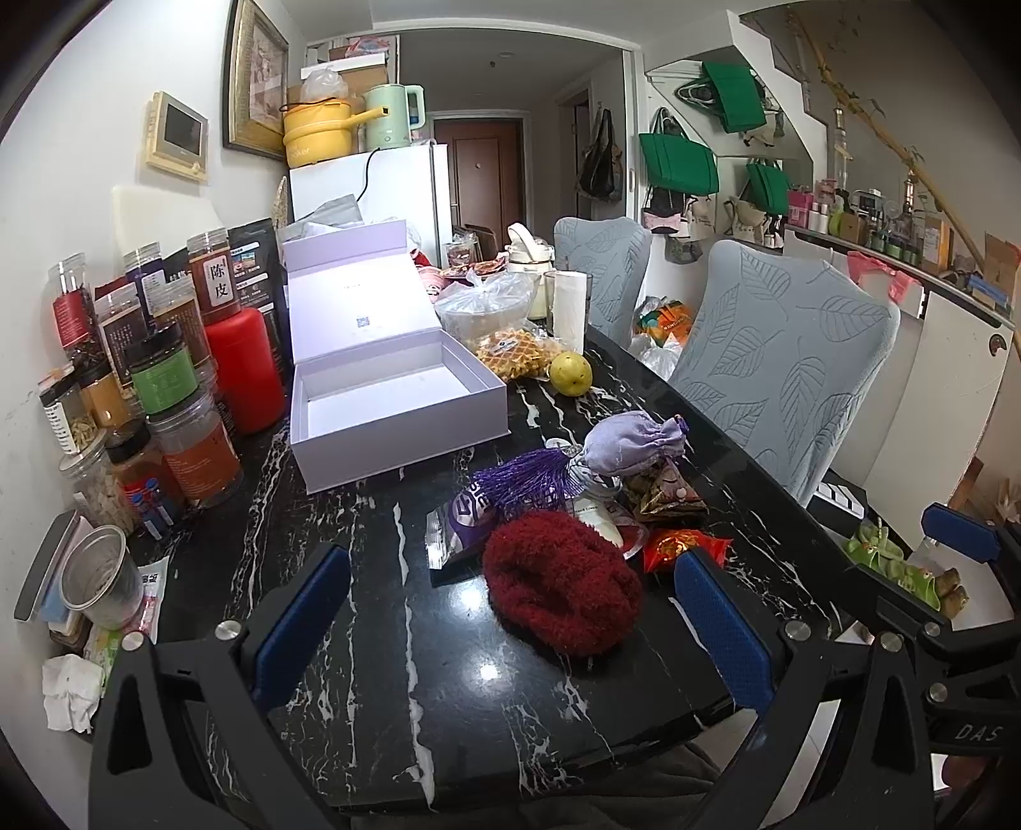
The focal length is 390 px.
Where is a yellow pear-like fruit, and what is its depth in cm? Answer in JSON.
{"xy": [568, 370], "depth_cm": 45.8}
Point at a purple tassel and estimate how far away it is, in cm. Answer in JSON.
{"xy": [536, 479], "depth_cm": 27.6}
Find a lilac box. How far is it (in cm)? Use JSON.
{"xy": [388, 393], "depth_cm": 51.0}
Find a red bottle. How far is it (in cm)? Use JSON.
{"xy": [239, 341], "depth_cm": 38.7}
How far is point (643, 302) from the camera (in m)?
2.12
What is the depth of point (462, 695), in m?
0.19
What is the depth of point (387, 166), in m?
0.97
